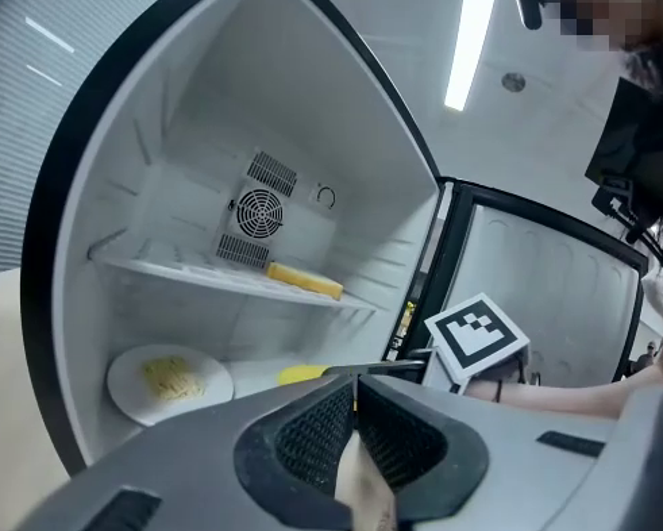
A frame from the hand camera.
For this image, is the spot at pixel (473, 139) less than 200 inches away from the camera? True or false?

True.

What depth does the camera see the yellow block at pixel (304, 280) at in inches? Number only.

10.8

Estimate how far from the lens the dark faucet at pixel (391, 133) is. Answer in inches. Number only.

No dark faucet visible.

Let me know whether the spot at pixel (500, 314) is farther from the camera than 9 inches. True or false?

False.

